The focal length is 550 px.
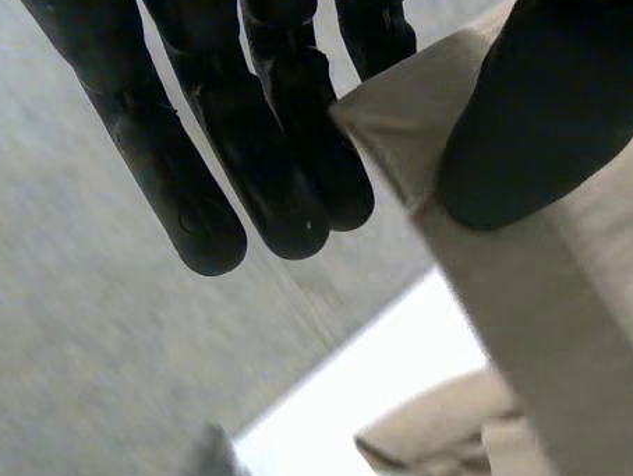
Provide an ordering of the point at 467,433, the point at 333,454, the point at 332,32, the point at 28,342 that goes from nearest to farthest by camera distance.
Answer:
the point at 467,433
the point at 333,454
the point at 28,342
the point at 332,32

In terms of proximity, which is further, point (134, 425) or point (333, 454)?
point (134, 425)

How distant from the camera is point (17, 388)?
67.5cm

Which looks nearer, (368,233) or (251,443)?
(251,443)

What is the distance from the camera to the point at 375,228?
827mm

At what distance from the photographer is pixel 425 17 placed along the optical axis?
87.2 cm

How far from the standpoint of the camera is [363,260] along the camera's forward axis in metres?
0.819

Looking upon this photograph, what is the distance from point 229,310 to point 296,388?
0.477 feet

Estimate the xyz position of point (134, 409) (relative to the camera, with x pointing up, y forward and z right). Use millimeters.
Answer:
(-222, 712, -233)

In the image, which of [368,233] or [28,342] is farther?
[368,233]

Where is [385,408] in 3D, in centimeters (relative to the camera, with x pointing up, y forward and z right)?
(-17.3, 54.5, 7.0)

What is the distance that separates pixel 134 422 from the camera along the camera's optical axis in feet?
2.334

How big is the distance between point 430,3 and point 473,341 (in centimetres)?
57.9

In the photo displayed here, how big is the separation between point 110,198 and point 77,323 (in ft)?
0.528

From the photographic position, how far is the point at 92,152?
71.5cm

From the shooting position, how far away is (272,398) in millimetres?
766

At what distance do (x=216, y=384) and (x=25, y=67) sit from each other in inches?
18.15

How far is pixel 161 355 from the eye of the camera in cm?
72.6

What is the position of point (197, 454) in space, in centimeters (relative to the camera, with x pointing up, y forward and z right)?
(-23.2, 58.4, -12.7)

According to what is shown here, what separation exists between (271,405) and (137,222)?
30.6 centimetres

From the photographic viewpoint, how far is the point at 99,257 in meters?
0.710

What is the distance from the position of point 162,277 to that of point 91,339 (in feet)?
0.378

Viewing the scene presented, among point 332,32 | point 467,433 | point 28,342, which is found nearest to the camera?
point 467,433
